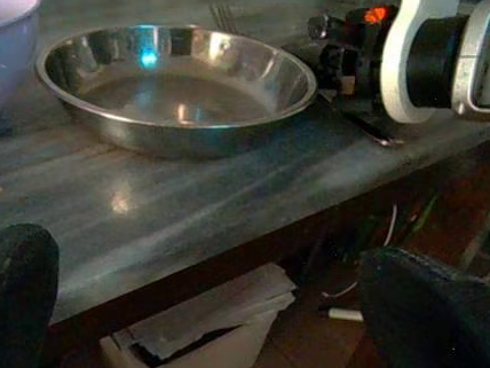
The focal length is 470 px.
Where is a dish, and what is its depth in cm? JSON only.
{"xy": [179, 85], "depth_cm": 30.6}
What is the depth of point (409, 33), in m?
0.251
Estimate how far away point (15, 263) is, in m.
0.080
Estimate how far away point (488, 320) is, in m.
0.069
